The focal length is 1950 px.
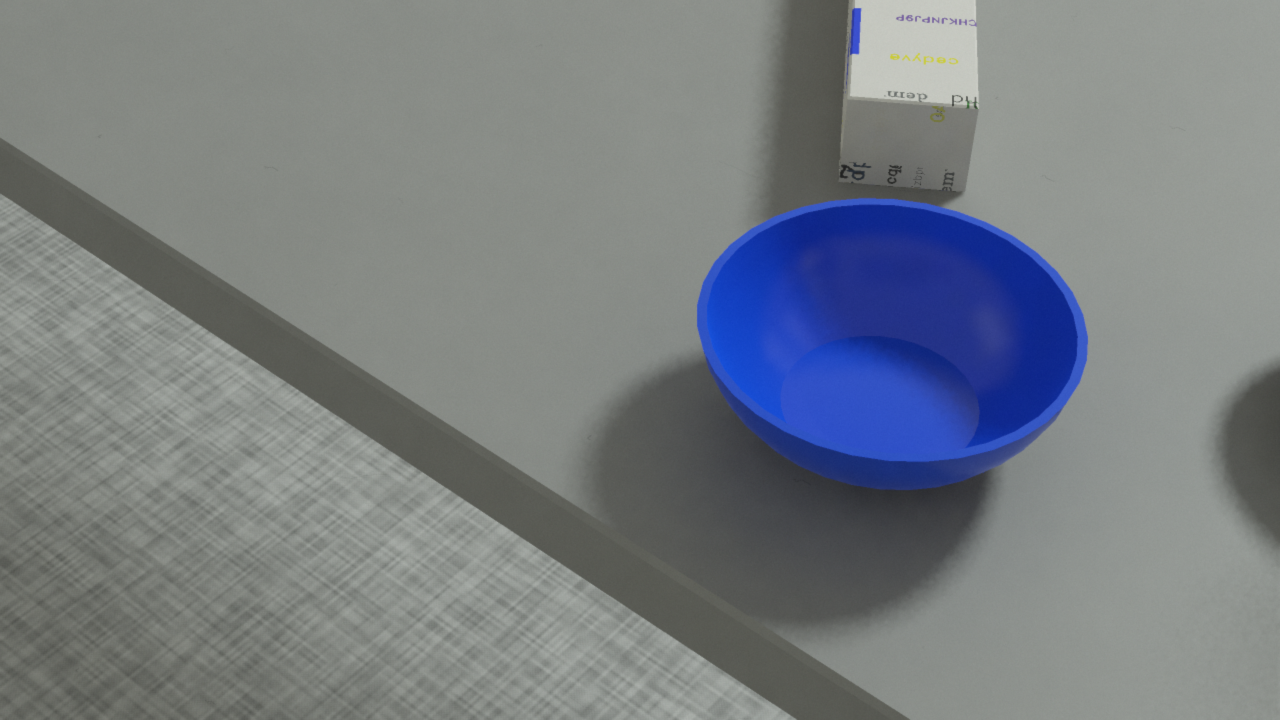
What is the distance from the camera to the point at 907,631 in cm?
54.3

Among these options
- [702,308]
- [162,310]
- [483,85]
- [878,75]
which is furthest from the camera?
[162,310]

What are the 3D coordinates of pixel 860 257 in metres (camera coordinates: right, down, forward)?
(0.071, -0.033, 0.626)

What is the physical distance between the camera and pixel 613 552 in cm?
57.2

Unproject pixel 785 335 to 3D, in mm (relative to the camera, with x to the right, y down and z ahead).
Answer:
(46, -8, 617)

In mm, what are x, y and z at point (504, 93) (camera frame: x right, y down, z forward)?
(-50, -99, 725)

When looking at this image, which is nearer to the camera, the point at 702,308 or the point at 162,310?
the point at 702,308

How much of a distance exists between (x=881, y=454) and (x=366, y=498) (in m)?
1.120

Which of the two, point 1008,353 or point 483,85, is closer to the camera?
point 1008,353

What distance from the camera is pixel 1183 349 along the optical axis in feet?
2.065

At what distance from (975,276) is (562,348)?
0.133m

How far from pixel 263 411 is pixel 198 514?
0.126 metres

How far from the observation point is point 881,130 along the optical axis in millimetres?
671

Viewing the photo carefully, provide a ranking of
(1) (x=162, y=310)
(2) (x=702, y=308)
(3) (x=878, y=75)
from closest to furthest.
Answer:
1. (2) (x=702, y=308)
2. (3) (x=878, y=75)
3. (1) (x=162, y=310)

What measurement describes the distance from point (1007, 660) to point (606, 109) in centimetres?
27.7

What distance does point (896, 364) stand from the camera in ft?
2.022

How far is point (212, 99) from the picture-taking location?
72.0cm

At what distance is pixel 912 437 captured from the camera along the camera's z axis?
593mm

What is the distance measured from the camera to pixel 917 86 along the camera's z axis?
669mm

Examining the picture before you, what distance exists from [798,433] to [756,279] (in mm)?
82

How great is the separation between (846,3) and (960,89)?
119 mm

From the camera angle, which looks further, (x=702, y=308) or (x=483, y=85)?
(x=483, y=85)

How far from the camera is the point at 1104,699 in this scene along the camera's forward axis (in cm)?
52.7
